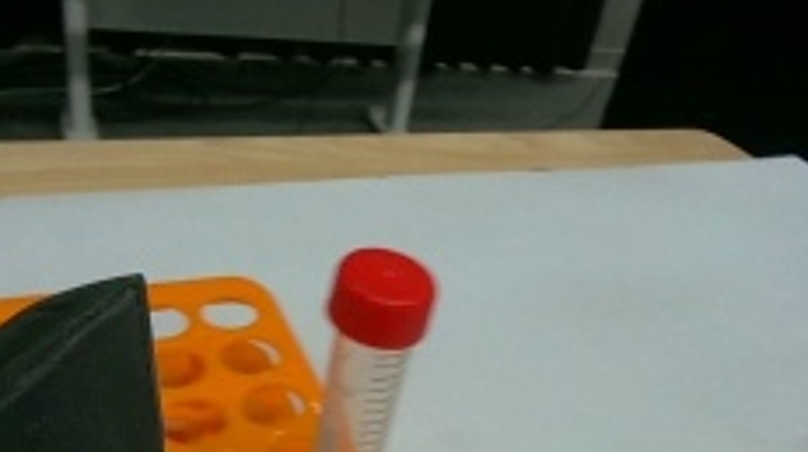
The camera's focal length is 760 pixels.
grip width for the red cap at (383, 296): 1.9cm.
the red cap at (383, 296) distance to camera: 14.6cm.
